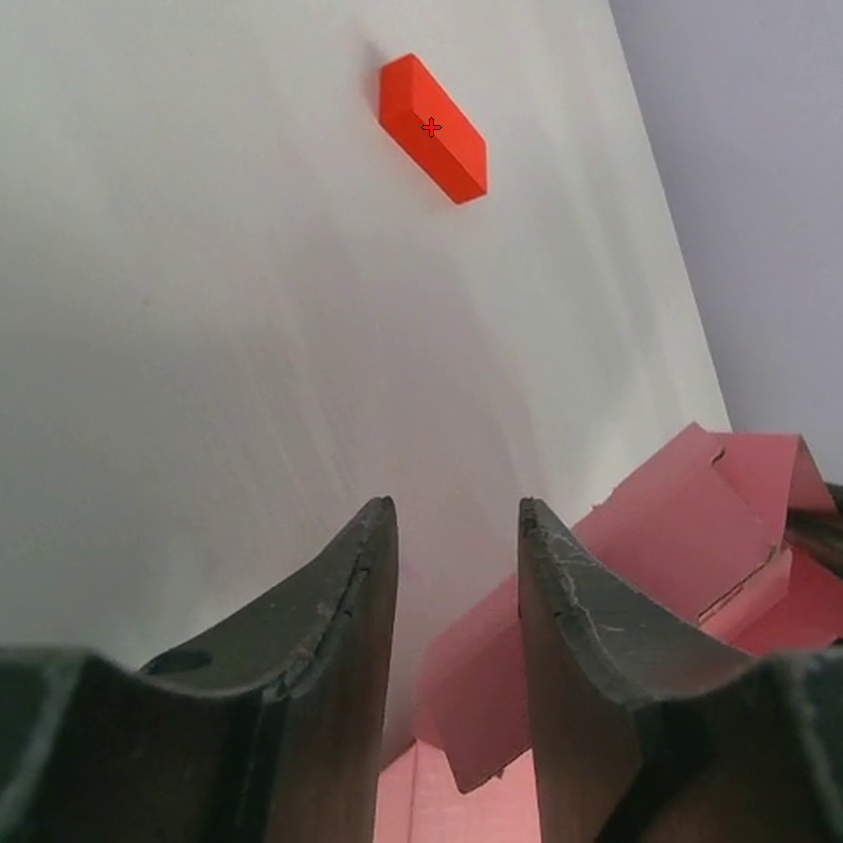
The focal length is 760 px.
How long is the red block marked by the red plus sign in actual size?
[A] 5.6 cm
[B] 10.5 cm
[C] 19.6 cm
A
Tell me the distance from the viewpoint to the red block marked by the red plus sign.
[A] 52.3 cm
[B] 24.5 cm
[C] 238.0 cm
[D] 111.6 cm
B
